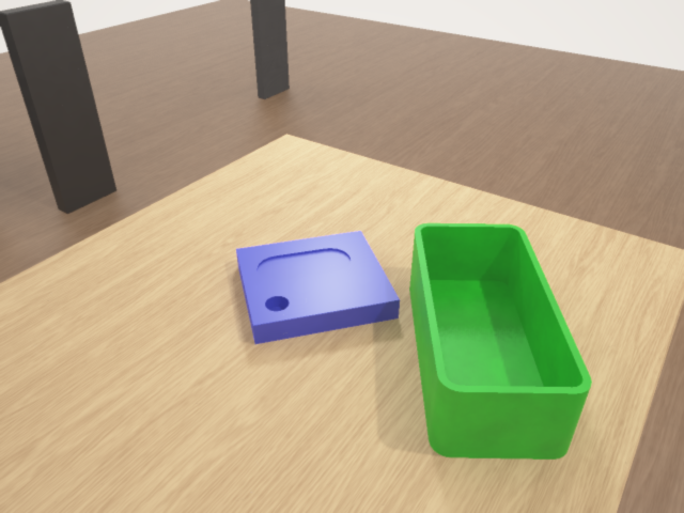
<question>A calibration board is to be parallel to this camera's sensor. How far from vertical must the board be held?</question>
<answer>roughly 35 degrees</answer>
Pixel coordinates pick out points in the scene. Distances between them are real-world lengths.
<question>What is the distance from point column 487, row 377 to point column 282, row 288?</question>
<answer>roughly 9.9 in</answer>
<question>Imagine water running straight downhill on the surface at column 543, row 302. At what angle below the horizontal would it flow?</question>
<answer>roughly 89 degrees</answer>
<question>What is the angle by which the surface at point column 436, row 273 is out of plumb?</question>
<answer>roughly 0 degrees</answer>
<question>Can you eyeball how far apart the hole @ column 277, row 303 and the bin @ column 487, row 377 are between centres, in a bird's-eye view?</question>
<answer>roughly 9.0 in</answer>
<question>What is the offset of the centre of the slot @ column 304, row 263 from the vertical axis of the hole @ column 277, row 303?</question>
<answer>roughly 3.3 in</answer>
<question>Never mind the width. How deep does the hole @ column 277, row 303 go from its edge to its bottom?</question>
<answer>roughly 0.6 in</answer>
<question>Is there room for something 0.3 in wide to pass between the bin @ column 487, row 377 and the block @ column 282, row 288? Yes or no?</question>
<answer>yes</answer>
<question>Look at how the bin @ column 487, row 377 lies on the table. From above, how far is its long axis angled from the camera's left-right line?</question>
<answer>roughly 89 degrees</answer>
